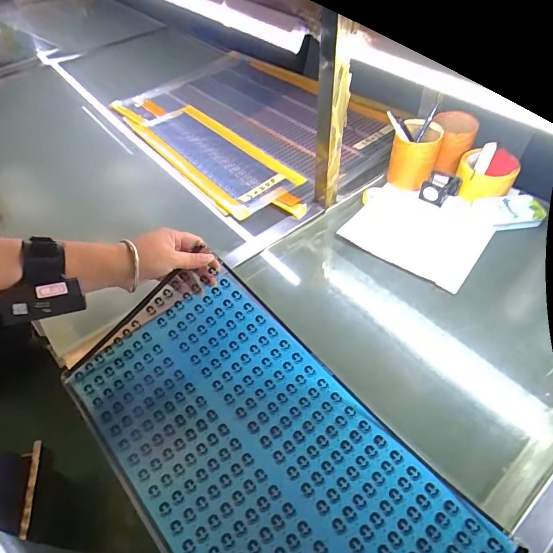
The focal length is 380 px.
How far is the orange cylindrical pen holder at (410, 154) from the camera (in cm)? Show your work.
Edge pixels: (422, 119), (407, 190)
Physical size: about 13.7 cm
Size in the image = sqrt((422 - 407)^2 + (190 - 119)^2) = 73 px
Distance from the camera = focal length * physical size / size in the image = 380 * 13.7 / 73 = 71.3 cm
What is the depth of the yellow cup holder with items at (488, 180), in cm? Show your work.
Edge pixels: (455, 173), (518, 173)
Physical size: about 11.5 cm
Size in the image = 518 - 455 = 63 px
Distance from the camera = focal length * physical size / size in the image = 380 * 11.5 / 63 = 69.4 cm
